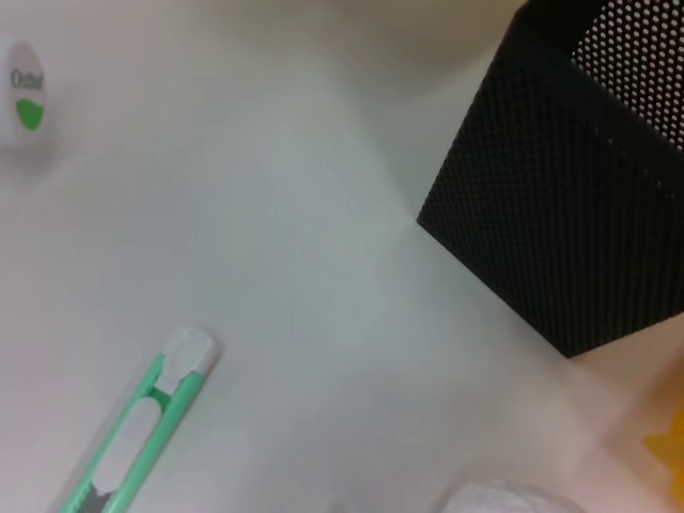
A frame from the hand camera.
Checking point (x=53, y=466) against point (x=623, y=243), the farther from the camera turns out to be point (x=53, y=466).
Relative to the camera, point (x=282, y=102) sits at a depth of 241mm.
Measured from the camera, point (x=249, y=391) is 208mm away.
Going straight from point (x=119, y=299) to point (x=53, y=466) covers 54mm.
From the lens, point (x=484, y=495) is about 203mm away.
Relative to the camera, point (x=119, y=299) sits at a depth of 214mm.
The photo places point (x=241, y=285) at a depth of 218mm.
